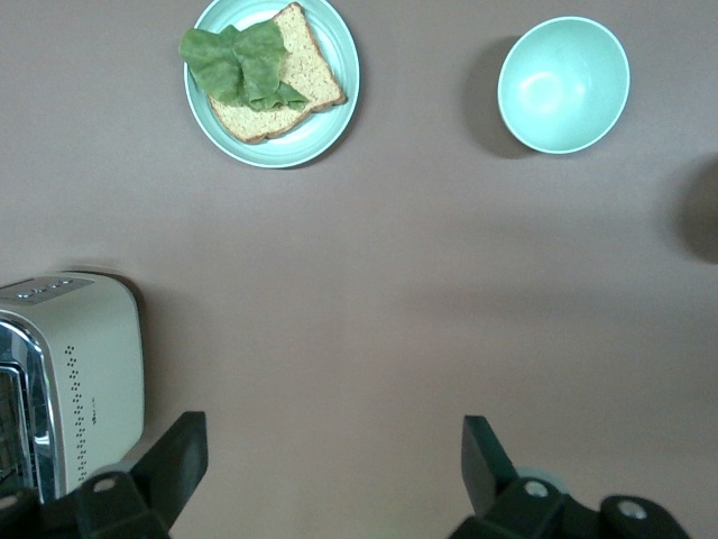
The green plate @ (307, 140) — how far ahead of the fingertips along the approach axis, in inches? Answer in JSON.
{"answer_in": 14.5}
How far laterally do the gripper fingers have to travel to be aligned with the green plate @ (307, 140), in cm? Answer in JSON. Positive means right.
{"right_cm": -5.5}
